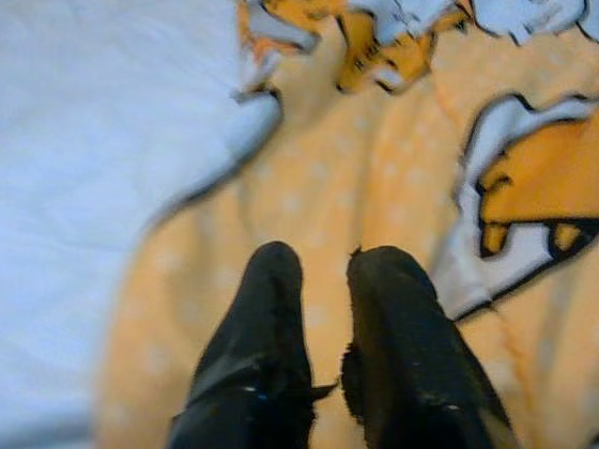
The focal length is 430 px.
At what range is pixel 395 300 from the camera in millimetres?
75

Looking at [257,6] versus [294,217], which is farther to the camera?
[257,6]

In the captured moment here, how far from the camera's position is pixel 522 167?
24.2 cm

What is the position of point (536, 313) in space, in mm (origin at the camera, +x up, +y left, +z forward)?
(-38, -100, 183)

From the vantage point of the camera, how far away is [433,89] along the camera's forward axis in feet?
1.00

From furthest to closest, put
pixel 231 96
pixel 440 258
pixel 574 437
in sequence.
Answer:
pixel 231 96 → pixel 440 258 → pixel 574 437

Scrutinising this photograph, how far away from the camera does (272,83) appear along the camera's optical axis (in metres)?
0.30

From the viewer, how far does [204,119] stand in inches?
12.67

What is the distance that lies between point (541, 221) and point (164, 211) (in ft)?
0.67

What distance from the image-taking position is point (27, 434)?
185 millimetres

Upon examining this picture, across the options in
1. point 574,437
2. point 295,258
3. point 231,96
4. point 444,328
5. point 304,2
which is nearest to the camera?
point 444,328

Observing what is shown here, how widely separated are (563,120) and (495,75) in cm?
6.8

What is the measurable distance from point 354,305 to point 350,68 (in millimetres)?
266

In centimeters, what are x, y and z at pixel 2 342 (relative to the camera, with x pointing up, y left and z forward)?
(-5.8, 14.5, 20.7)

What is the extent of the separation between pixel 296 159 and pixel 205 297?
98 millimetres

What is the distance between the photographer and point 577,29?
1.174 feet

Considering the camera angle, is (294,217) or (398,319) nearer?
(398,319)

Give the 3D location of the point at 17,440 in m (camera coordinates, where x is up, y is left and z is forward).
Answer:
(-0.094, 0.123, 0.185)

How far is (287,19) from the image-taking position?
415mm

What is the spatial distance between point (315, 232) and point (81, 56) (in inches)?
14.16

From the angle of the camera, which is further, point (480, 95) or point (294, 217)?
point (480, 95)

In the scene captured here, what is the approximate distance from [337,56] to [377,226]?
157 mm

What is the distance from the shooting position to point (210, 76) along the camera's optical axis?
1.214ft
